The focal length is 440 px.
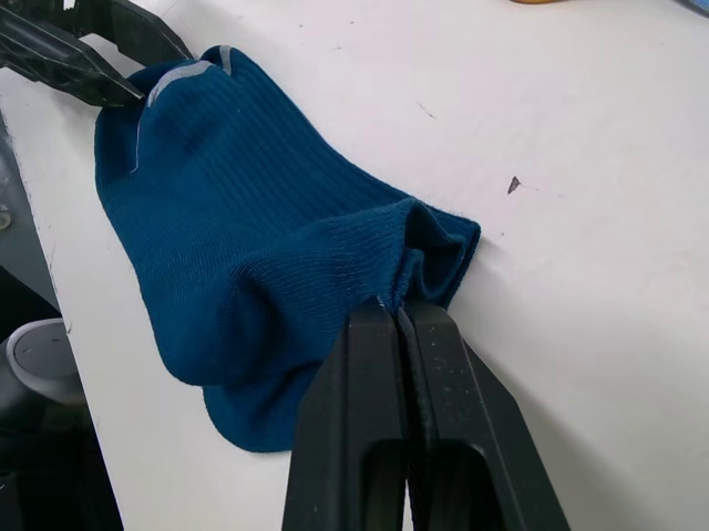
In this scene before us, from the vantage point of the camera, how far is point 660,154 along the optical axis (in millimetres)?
131

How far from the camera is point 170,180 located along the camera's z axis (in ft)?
0.631

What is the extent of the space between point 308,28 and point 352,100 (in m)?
0.062

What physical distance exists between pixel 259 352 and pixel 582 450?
8.7 cm

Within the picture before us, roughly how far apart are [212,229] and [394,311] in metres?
0.102

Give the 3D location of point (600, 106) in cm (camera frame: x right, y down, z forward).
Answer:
(8.3, -5.4, 14.4)

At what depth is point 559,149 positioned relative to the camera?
14.2 centimetres

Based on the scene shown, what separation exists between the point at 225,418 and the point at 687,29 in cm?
20.3

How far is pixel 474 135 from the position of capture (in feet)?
0.506

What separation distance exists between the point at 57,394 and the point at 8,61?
0.722 ft

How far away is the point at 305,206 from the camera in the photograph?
161 millimetres

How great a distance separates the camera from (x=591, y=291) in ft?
0.391

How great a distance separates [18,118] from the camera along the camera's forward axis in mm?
269

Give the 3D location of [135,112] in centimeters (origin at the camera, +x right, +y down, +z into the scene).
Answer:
(-10.9, -7.6, 21.3)

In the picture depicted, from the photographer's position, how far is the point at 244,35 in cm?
22.8

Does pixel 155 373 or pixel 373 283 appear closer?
pixel 373 283

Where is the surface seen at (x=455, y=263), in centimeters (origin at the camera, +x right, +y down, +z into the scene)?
(3.0, 0.0, 12.7)

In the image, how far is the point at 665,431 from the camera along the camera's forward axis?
101 millimetres

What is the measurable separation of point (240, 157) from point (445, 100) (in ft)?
0.282

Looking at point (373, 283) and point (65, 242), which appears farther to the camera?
point (65, 242)

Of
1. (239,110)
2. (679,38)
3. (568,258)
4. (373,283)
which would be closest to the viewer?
(373,283)

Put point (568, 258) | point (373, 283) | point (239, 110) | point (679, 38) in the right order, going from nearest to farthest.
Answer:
1. point (373, 283)
2. point (568, 258)
3. point (679, 38)
4. point (239, 110)

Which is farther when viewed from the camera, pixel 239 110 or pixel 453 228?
pixel 239 110
